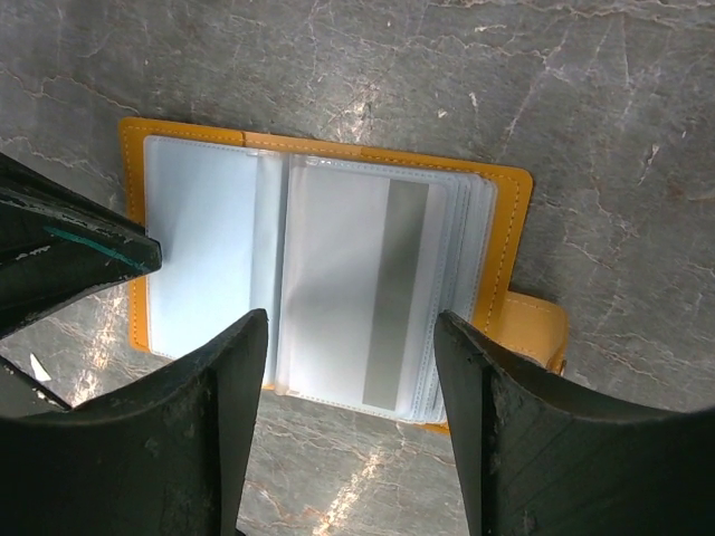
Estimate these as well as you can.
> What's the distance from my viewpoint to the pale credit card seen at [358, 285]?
160 millimeters
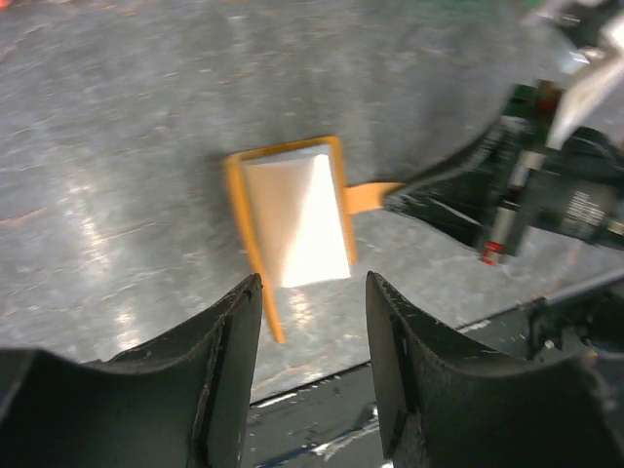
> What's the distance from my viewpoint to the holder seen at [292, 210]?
256 millimeters
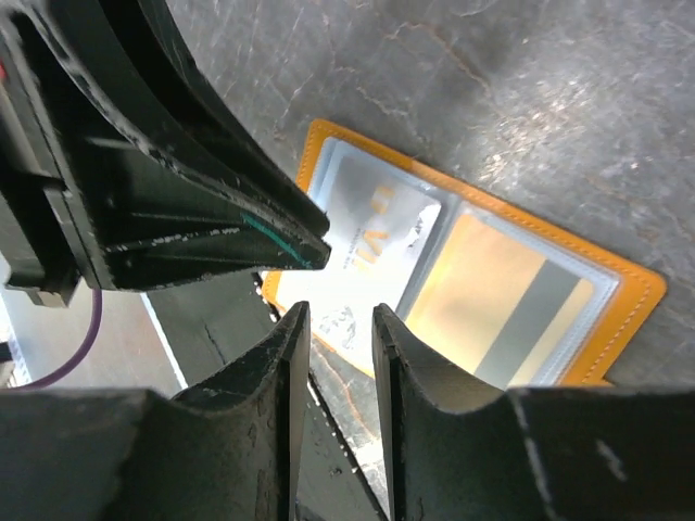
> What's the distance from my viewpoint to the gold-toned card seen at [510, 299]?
160 millimeters
